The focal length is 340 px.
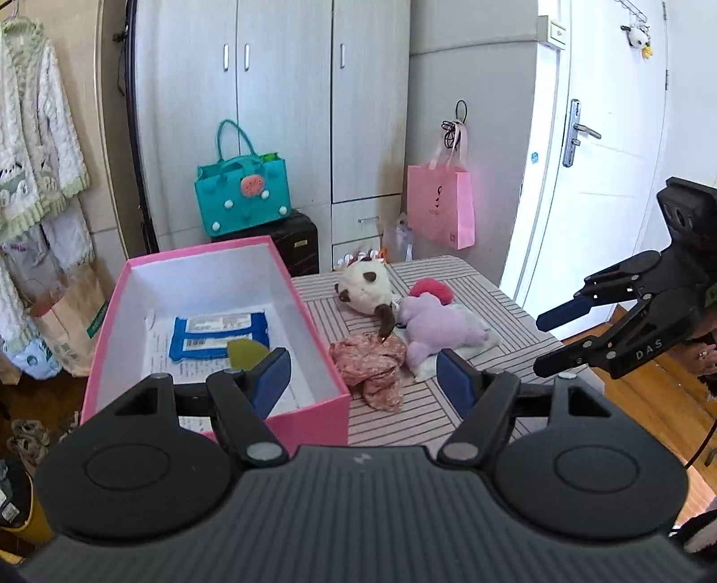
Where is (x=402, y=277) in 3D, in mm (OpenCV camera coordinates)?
(70, 1, 547)

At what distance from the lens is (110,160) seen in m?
0.893

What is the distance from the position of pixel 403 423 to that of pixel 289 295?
0.562 feet

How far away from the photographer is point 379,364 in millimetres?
308

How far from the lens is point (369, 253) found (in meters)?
1.461

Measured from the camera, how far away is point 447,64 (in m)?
0.982

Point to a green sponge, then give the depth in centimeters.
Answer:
(244, 352), 33.2 centimeters

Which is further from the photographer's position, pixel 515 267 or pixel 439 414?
pixel 515 267

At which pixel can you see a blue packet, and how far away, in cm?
[215, 337], 37.5 cm

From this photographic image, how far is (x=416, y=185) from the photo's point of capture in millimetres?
1169

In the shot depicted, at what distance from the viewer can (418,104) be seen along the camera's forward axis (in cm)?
119.6

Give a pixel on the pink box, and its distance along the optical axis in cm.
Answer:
(309,422), 20.0 cm

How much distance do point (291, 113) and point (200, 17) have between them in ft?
1.591

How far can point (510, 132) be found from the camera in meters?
0.811

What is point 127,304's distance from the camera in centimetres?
32.0

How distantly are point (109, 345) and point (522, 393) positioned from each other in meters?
0.321

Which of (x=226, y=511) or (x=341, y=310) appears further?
(x=341, y=310)

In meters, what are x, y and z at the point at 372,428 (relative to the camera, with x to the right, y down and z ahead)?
(0.012, 0.146, 0.299)

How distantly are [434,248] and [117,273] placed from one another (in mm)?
1253

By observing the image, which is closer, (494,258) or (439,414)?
(439,414)
